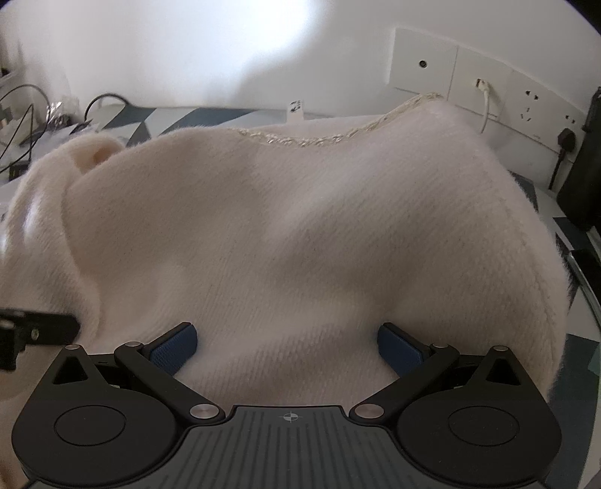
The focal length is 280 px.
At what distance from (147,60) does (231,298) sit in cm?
49.5

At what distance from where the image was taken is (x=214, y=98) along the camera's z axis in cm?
40.8

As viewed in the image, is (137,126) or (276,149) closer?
(276,149)

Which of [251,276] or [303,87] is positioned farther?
[303,87]

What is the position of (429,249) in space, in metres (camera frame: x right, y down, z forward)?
(0.066, -0.005, 0.123)

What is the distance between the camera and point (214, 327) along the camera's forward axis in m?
0.149

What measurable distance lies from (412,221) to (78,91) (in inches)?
29.13

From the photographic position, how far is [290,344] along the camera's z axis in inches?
5.29

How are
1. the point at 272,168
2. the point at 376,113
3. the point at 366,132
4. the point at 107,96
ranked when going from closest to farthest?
1. the point at 366,132
2. the point at 272,168
3. the point at 376,113
4. the point at 107,96

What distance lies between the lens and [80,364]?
0.221ft

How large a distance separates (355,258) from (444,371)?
0.082m

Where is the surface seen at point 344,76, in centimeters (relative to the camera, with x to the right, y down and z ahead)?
(7.7, -25.7, 33.2)

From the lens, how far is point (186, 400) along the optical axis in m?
0.062

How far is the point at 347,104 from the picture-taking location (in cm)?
36.1

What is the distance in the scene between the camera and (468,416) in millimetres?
48

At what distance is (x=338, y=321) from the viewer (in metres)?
0.142

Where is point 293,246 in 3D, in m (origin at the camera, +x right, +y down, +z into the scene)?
(0.003, -0.007, 0.161)

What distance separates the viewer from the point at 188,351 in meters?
0.121

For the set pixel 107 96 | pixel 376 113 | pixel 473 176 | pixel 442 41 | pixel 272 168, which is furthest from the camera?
pixel 107 96

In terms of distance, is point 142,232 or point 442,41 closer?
point 142,232

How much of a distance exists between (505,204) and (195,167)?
0.641 feet

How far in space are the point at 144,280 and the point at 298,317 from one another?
0.102 m

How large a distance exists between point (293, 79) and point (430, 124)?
11.63 inches
